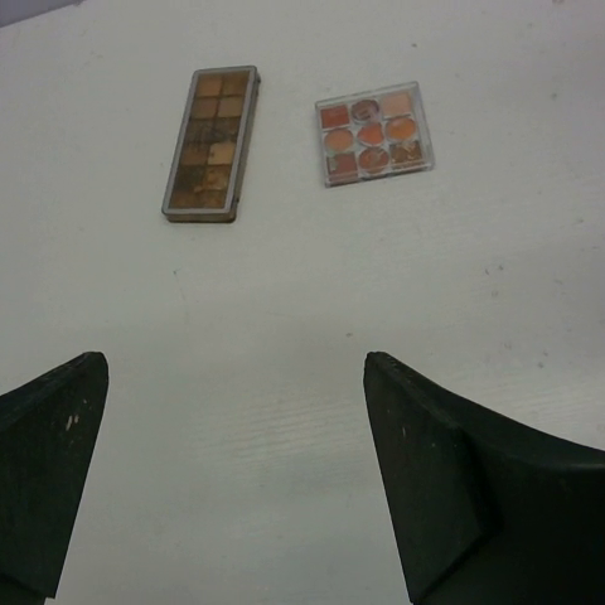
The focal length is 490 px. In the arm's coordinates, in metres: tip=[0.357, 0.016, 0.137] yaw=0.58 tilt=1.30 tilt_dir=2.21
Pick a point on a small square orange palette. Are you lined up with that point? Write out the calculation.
Small square orange palette: at (373, 132)
Spot straight below the gripper: (304, 436)
Gap right in the picture ≈ 0.059 m
Gap up in the picture ≈ 0.194 m
Picture right, in the arm's axes = (cos(yaw), sin(yaw)) = (cos(0.58), sin(0.58)) = (0.836, 0.548)
Picture up, in the arm's axes = (-sin(yaw), cos(yaw)) = (-0.548, 0.836)
Move = gap right × picture right + gap up × picture up = 0.059 × (0.836, 0.548) + 0.194 × (-0.548, 0.836) = (-0.057, 0.195) m
Target = tip + move = (0.357, 0.016) + (-0.057, 0.195) = (0.300, 0.211) m
Distance to move = √((-0.057)² + 0.195²) = 0.203 m
Lined up (within 0.02 m)? 0.203 ≥ 0.02, so no
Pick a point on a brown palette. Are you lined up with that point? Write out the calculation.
Brown palette: at (203, 189)
Spot straight below the gripper: (304, 436)
Gap right in the picture ≈ -0.059 m
Gap up in the picture ≈ 0.167 m
Picture right, in the arm's axes = (cos(yaw), sin(yaw)) = (cos(0.58), sin(0.58)) = (0.836, 0.548)
Picture up, in the arm's axes = (-sin(yaw), cos(yaw)) = (-0.548, 0.836)
Move = gap right × picture right + gap up × picture up = -0.059 × (0.836, 0.548) + 0.167 × (-0.548, 0.836) = (-0.141, 0.107) m
Target = tip + move = (0.357, 0.016) + (-0.141, 0.107) = (0.216, 0.123) m
Distance to move = √((-0.141)² + 0.107²) = 0.177 m
Lined up (within 0.02 m)? 0.177 ≥ 0.02, so no
